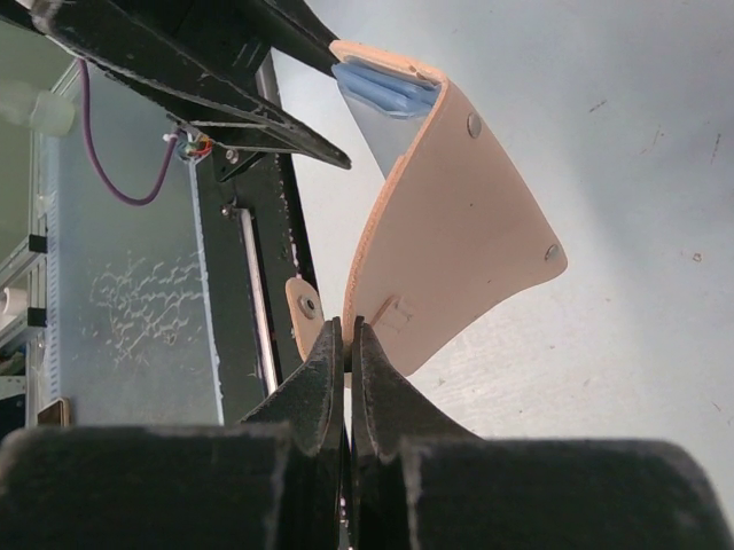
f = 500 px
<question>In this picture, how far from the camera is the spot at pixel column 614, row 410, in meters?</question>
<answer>0.267 m</answer>
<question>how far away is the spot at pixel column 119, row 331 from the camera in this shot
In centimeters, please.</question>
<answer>58.4 cm</answer>
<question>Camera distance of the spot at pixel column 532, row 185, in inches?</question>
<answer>12.3 in</answer>
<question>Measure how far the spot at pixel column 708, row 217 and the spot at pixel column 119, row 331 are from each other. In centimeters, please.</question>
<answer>58.3 cm</answer>
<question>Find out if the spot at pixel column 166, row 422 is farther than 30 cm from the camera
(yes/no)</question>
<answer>yes</answer>
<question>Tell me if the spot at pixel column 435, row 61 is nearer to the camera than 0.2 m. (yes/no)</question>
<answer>no</answer>
